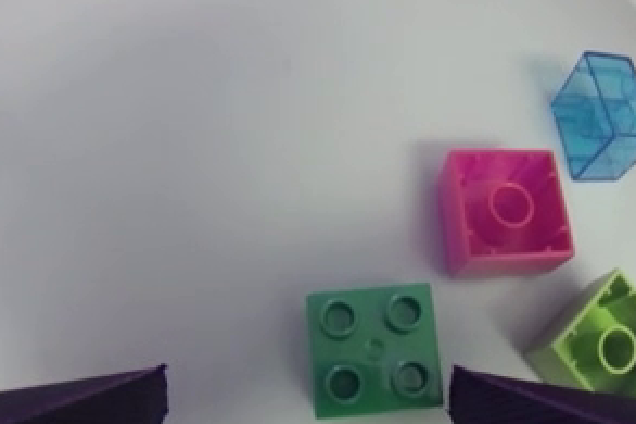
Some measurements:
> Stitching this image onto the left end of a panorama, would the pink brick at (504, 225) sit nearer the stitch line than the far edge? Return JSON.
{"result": "yes"}
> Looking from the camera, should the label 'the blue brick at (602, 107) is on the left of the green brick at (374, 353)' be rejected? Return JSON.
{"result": "yes"}
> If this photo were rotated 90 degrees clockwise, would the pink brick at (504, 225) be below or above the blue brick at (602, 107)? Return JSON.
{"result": "above"}
